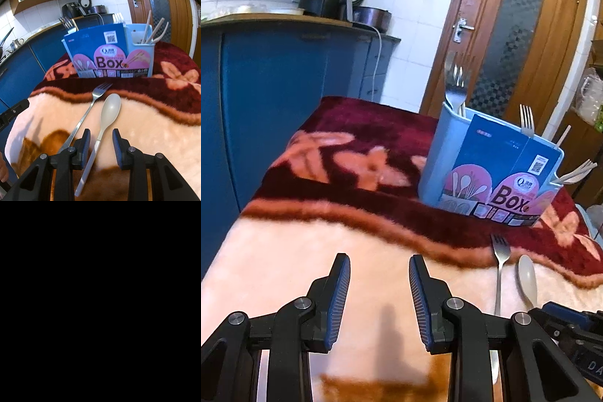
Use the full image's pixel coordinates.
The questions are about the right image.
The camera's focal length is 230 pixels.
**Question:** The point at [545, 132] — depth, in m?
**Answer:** Close to 1.307 meters.

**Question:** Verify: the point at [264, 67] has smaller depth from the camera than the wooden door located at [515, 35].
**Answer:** yep

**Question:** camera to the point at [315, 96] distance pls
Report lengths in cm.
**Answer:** Around 77.3 centimeters.

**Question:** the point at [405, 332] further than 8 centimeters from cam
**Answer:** yep

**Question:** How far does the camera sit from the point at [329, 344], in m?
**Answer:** Close to 0.064 meters.

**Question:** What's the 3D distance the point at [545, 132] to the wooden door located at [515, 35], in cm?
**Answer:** ~68.5 centimeters

